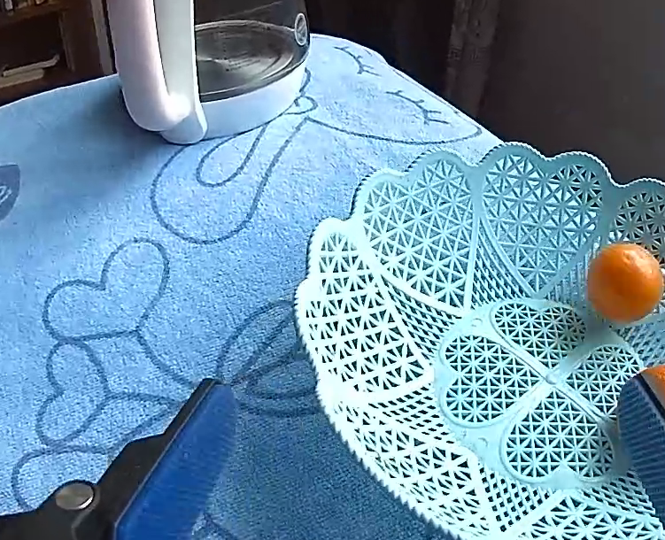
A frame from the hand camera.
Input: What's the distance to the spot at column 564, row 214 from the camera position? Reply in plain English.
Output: Roughly 26.3 cm.
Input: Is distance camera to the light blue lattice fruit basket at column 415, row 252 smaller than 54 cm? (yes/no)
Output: yes
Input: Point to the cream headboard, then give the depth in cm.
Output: I don't see any cream headboard in this image.
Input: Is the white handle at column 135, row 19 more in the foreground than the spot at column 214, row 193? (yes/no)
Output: yes
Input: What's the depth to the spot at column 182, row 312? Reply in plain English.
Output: 26.1 cm.
